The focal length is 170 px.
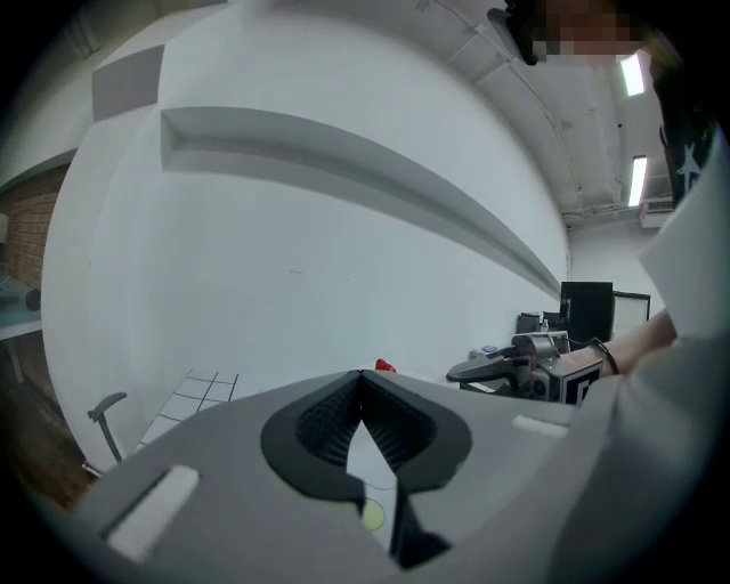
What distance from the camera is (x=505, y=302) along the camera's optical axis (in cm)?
101.4

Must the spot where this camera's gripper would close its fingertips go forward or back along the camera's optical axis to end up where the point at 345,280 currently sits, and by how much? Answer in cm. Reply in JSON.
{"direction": "forward", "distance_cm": 46.8}

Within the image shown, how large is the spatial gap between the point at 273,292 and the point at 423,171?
0.654m

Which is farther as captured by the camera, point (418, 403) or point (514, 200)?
point (514, 200)

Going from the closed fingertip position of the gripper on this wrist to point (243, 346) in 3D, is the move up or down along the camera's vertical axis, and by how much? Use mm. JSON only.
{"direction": "down", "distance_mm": 121}

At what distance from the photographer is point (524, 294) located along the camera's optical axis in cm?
115.4

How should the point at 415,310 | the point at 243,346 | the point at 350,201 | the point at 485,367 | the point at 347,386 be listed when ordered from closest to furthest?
the point at 347,386 → the point at 485,367 → the point at 243,346 → the point at 350,201 → the point at 415,310

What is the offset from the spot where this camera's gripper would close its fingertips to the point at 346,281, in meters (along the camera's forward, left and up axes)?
(0.470, 0.077, 0.086)

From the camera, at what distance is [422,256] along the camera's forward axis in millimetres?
697

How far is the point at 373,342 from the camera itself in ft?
2.067

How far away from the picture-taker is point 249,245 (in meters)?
0.456

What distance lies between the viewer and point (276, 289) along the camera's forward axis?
495 mm

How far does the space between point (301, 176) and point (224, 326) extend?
546 millimetres

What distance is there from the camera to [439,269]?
0.738 m

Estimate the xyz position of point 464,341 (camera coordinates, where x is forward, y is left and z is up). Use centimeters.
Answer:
(84.4, -53.5, -27.8)

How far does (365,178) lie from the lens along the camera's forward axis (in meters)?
0.582

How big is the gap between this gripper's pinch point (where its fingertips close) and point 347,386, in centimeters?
2.7

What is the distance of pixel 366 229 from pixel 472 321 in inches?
29.59

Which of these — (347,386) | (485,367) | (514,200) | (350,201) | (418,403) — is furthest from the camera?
(514,200)

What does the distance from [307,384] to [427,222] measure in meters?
0.765

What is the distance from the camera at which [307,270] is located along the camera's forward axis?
20.83 inches

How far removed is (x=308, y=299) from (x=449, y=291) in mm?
629

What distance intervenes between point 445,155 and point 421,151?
5.22 inches

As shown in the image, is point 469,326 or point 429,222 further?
point 469,326

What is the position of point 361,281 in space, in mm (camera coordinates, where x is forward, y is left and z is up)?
(600, 19, 33)

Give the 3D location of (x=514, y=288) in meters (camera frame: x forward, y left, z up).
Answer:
(1.068, -1.123, 0.020)

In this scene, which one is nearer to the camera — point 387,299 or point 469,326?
point 387,299
